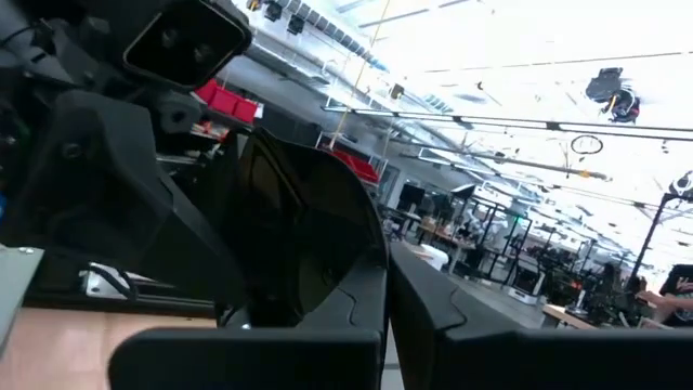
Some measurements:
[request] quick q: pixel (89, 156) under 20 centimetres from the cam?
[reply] yes
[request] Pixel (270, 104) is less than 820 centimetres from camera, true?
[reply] yes
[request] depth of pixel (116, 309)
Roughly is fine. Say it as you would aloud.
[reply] forty-seven centimetres
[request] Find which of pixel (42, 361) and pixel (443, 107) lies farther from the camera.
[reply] pixel (443, 107)
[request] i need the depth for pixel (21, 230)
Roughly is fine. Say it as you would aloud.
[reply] eleven centimetres
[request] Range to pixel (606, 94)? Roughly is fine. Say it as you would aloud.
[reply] three hundred seventy-three centimetres
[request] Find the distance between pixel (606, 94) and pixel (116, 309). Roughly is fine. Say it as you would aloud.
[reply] four hundred sixty-nine centimetres
